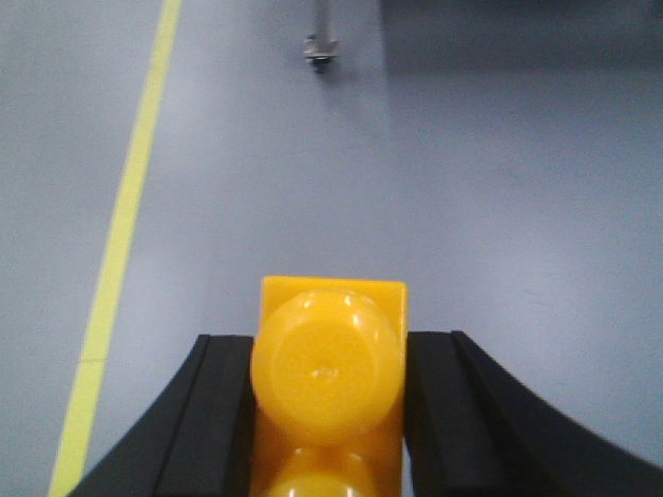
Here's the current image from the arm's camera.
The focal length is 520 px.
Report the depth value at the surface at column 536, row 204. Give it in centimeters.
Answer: 136.0 centimeters, roughly.
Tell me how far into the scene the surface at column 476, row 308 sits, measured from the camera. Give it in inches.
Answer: Approximately 47.8 inches.
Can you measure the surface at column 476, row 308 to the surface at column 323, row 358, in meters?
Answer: approx 1.164 meters
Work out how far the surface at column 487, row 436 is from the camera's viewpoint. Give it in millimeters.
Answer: Roughly 95 millimeters from the viewpoint.
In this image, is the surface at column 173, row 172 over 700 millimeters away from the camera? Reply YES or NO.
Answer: YES
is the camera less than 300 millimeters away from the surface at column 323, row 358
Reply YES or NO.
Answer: YES
